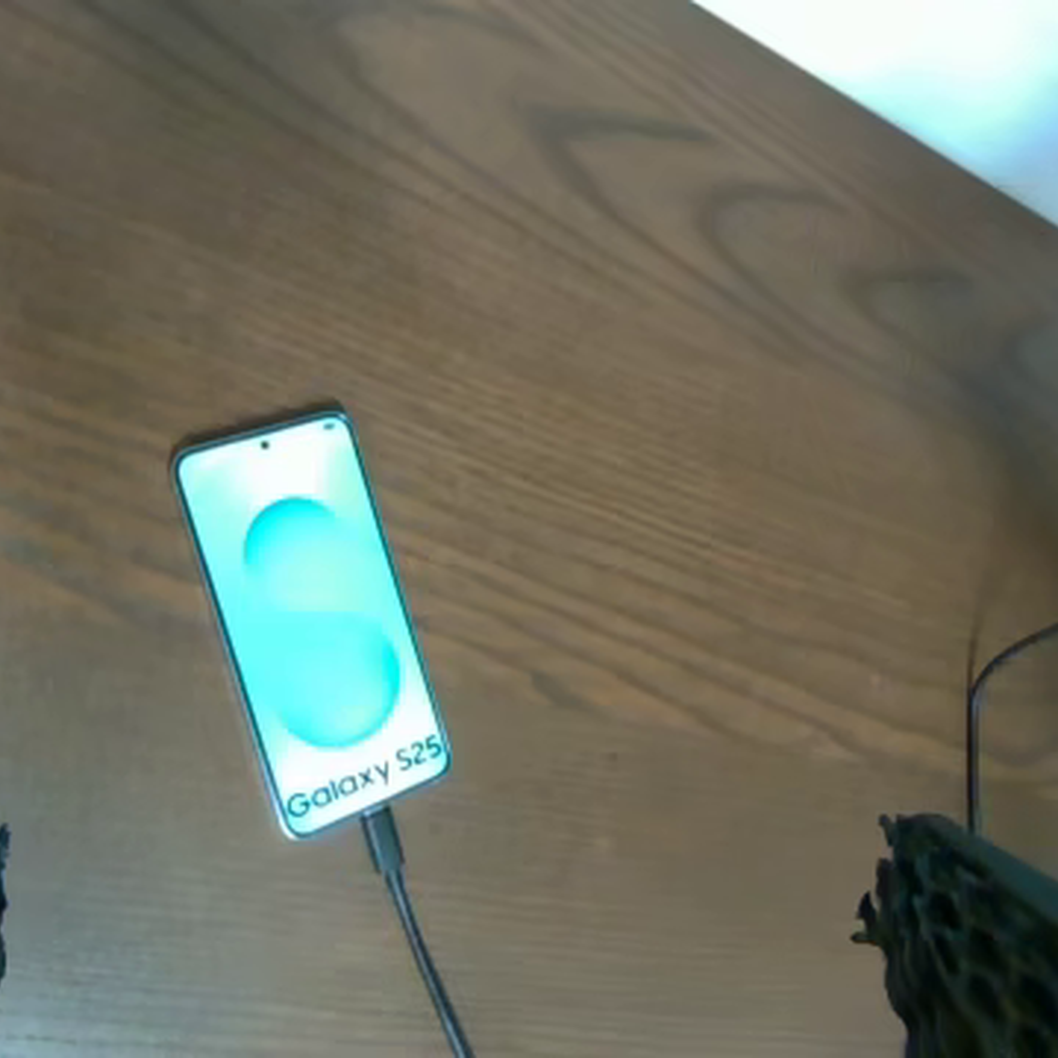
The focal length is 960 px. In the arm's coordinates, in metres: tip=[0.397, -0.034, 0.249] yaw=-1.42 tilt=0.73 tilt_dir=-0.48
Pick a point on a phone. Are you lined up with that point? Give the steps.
Phone: at (274, 486)
Going straight down, the gripper lands at: (76, 706)
Offset right in the picture ~ 0.063 m
Offset up in the picture ~ 0.078 m
Picture right, in the arm's axes = (cos(yaw), sin(yaw)) = (cos(-1.42), sin(-1.42)) = (0.150, -0.989)
Picture up, in the arm's axes = (-sin(yaw), cos(yaw)) = (0.989, 0.150)
Move = offset right * picture right + offset up * picture up = 0.063 * (0.150, -0.989) + 0.078 * (0.989, 0.150) = (0.087, -0.051) m
New position = tip + move = (0.397, -0.034) + (0.087, -0.051) = (0.484, -0.085) m
Distance to move = sqrt(0.087**2 + (-0.051)**2) = 0.101 m
Lined up (within 0.02 m)? 0.101 >= 0.02, so no
